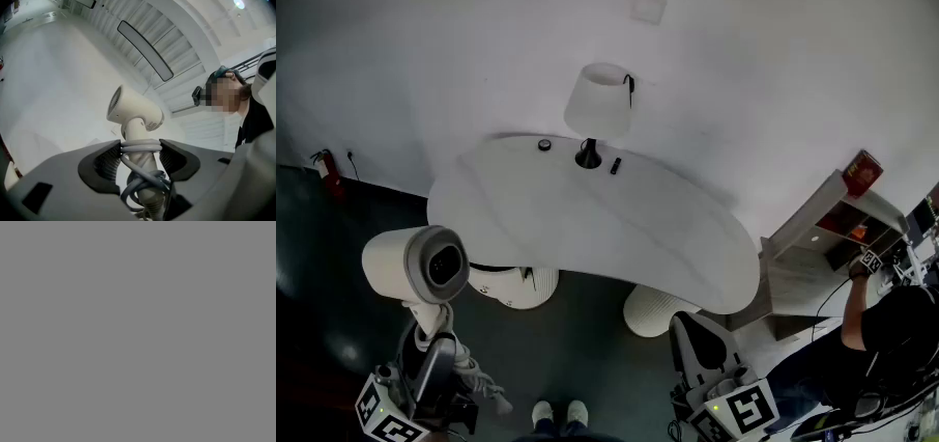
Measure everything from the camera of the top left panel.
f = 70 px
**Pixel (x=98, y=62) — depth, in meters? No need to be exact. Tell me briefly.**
Measured from the camera, pixel (x=98, y=62) is 1.04m away.

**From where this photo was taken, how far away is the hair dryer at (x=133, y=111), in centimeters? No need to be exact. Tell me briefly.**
The hair dryer at (x=133, y=111) sits 10cm from the camera.

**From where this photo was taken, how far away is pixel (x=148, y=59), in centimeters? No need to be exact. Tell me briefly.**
The camera is separated from pixel (x=148, y=59) by 99cm.

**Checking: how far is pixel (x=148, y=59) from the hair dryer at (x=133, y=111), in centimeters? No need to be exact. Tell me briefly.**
From pixel (x=148, y=59) to the hair dryer at (x=133, y=111) it is 122cm.

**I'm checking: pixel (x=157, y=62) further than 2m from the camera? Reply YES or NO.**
NO

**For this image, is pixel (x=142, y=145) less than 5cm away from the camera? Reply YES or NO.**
NO

